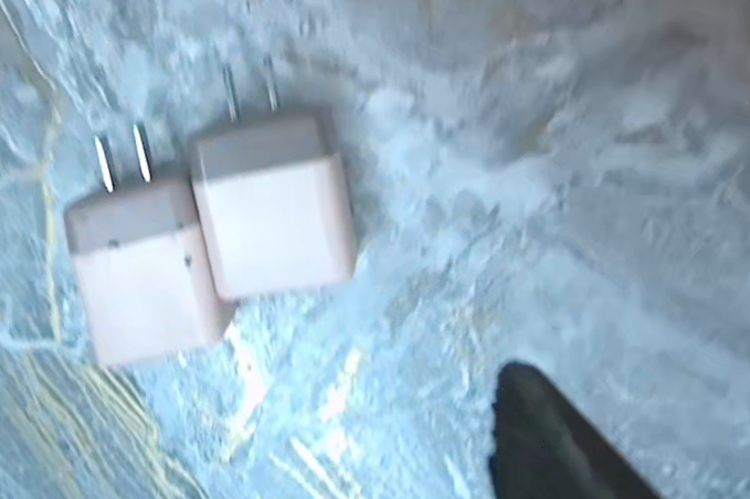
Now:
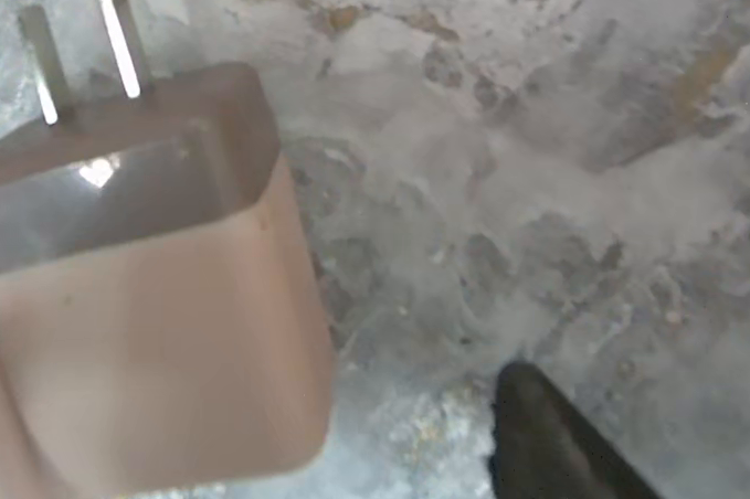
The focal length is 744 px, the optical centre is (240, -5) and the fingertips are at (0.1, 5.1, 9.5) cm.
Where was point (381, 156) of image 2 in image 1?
[386, 155]
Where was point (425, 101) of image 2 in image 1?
[409, 129]
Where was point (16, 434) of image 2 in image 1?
[206, 262]
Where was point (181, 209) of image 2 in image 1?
[302, 154]
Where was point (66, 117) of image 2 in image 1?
[239, 118]
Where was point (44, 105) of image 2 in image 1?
[230, 111]
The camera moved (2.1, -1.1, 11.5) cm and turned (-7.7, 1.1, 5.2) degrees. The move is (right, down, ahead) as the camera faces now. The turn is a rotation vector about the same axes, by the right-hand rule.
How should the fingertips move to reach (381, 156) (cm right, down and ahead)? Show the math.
Same point in image 1: (386, 155)
Lens distortion: small, but non-square pixels can throw off triangulation
Depth by eye ≈ 10.6 cm
Right of the camera ≈ 2.0 cm
Down from the camera ≈ 2.1 cm
Offset = (right, down, depth) - fingertips = (2.0, 2.1, 10.6) - (0.1, 5.1, 9.5) = (1.9, -3.0, 1.1) cm
Between the fingers? no
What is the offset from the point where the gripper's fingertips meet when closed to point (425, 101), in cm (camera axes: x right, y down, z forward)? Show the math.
Same point in image 1: (409, 129)
Lens distortion: small, but non-square pixels can throw off triangulation
Depth by eye ≈ 10.4 cm
Right of the camera = (x - centre x) × depth / focal length = (425 - 240) × 10.4 / 744 = 2.6 cm
Down from the camera = (y - centre y) × depth / focal length = (101 - (-5)) × 10.4 / 744 = 1.5 cm
Offset = (right, down, depth) - fingertips = (2.6, 1.5, 10.4) - (0.1, 5.1, 9.5) = (2.5, -3.6, 0.9) cm
Between the fingers? no
